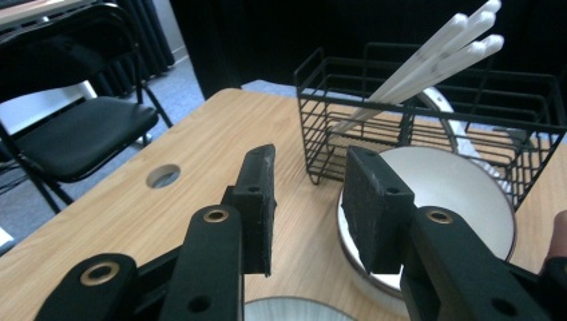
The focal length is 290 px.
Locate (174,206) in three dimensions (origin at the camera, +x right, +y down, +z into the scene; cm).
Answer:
(-13.6, 5.8, 36.4)

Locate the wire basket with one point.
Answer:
(428, 114)

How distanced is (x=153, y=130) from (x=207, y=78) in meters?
0.484

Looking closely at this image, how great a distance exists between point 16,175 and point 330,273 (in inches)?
75.64

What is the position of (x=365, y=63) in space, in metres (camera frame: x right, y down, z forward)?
(0.087, -0.102, 0.304)

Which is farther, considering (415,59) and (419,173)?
(419,173)

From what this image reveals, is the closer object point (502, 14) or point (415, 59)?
point (415, 59)

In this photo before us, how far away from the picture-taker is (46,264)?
323mm

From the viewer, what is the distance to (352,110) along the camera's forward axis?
47.3cm

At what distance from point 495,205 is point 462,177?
0.094ft

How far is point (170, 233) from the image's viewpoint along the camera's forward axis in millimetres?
333

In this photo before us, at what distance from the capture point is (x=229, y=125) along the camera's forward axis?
49.0cm

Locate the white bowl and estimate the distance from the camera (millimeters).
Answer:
(454, 194), 225 millimeters

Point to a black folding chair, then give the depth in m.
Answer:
(80, 126), 0.939 m

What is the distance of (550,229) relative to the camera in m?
0.278

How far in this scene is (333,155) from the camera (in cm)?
38.9

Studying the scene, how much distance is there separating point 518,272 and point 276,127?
0.416 m

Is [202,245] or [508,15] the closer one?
[202,245]

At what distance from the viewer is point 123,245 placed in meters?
0.329

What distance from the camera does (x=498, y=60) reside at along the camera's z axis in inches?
38.09
